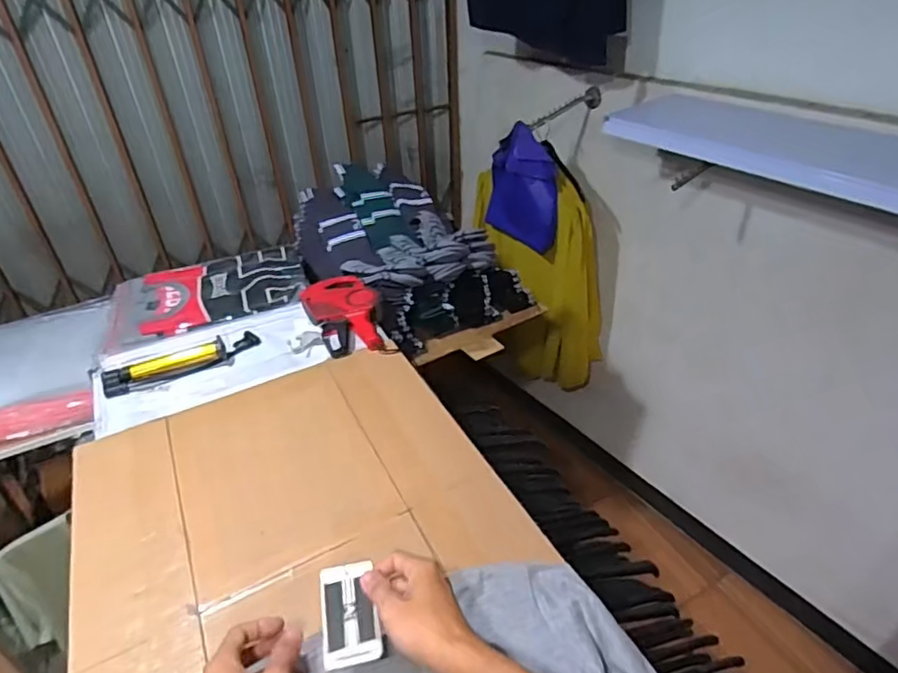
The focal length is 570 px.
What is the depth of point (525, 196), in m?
1.615
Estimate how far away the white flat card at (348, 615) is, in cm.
54.4
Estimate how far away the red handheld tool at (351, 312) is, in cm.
107.7
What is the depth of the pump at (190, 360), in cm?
99.4
